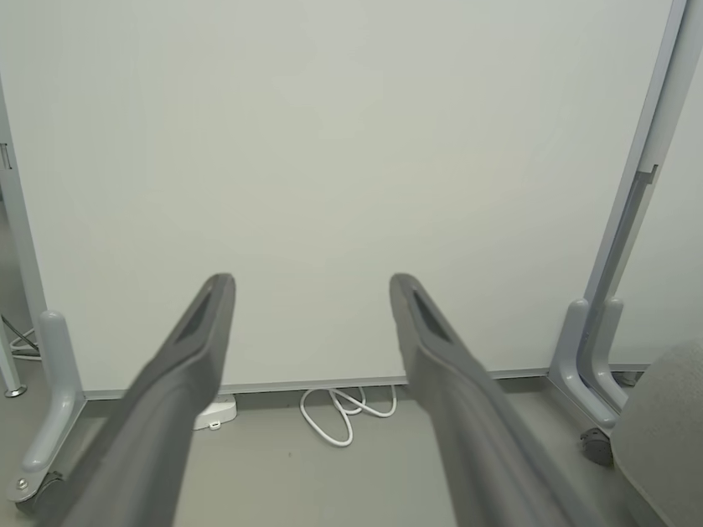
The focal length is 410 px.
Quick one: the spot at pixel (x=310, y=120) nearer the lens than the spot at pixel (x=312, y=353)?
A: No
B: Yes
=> B
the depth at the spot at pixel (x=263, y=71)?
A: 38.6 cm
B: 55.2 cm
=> B
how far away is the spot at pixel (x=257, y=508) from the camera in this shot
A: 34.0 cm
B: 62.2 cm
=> B
